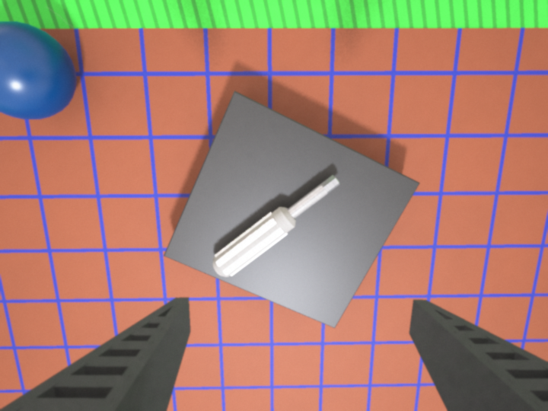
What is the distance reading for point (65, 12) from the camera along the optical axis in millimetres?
234

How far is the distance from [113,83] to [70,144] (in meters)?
0.056

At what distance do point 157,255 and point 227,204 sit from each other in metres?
0.086

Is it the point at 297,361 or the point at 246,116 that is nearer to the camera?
the point at 246,116

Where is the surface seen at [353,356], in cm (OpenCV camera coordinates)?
(6.9, 13.2, 30.2)

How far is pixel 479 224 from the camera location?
274 millimetres

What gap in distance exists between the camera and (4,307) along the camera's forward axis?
0.285 meters

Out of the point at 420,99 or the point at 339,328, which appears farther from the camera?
the point at 339,328

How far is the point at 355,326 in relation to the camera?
295 mm

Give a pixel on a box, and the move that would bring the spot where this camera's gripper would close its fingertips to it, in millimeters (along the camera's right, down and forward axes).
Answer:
(272, 177), offset (-9, -54, 116)

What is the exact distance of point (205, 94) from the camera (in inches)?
9.73

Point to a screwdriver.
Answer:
(266, 232)

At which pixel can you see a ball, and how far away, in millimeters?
(33,72), 196 millimeters

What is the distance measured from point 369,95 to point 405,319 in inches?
7.33

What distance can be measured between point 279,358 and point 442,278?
0.153 meters

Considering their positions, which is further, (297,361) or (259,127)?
(297,361)

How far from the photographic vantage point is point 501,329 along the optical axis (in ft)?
0.977

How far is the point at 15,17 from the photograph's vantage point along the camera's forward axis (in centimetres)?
23.4

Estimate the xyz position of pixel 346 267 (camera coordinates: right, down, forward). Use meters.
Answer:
(0.052, 0.044, 0.246)

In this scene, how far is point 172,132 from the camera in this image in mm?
253
